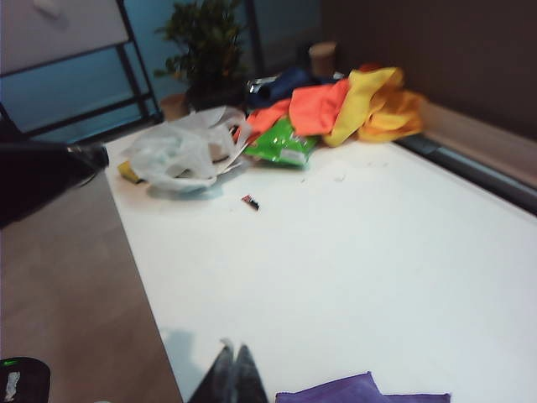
Please estimate the real-world length of the white bag, taking its longest visible dimension.
(A) 1160 mm
(B) 241 mm
(C) 528 mm
(B) 241 mm
how far the cloth at (377,105) from the green packet at (278,146)
(A) 400 mm
(B) 92 mm
(C) 150 mm
(D) 245 mm
(D) 245 mm
The green packet is how far from the camera?
(A) 492 mm
(B) 777 mm
(C) 312 mm
(D) 1226 mm
(B) 777 mm
